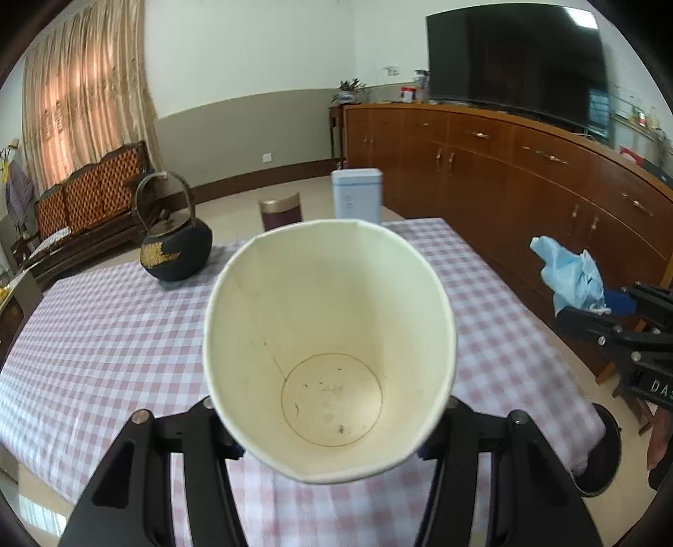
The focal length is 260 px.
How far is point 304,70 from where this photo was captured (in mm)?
1823

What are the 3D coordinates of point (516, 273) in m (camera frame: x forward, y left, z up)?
(0.901, -0.819, 0.059)

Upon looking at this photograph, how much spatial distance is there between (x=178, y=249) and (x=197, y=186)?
7.443 ft

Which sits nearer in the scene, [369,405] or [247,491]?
[369,405]

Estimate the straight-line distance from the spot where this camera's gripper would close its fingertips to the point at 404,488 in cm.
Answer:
14.1

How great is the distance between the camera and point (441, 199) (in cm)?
122.5

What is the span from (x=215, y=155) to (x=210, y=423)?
2585mm

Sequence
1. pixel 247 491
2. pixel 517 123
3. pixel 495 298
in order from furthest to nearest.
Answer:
pixel 517 123, pixel 495 298, pixel 247 491

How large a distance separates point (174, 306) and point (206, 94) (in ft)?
7.811

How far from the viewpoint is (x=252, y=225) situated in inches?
65.49

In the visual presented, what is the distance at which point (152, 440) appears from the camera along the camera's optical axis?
2.19 inches

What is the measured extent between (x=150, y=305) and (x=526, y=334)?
563mm

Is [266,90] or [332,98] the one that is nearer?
[266,90]

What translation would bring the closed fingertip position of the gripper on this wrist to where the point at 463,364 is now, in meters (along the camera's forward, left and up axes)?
(0.110, -0.145, -0.048)

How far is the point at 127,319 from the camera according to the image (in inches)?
12.96

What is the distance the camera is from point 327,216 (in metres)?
1.691

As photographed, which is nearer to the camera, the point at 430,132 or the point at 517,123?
the point at 517,123

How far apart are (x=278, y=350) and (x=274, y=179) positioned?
2618 mm

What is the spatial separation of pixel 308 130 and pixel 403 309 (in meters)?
2.658

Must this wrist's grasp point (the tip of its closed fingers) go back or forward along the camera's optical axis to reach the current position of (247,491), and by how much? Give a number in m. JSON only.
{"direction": "forward", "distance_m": 0.025}

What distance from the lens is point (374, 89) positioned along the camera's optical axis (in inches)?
72.60

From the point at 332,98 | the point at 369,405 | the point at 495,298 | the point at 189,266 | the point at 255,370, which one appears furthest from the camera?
the point at 332,98

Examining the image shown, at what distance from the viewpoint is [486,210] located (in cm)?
97.0

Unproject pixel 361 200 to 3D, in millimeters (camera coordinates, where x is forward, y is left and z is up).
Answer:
(407, -55, 143)

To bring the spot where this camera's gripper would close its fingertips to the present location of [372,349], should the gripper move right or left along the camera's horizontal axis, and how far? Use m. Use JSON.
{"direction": "right", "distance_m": 0.020}

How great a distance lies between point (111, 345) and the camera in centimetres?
28.5

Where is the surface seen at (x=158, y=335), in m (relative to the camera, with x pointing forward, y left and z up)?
(0.305, 0.244, -0.069)
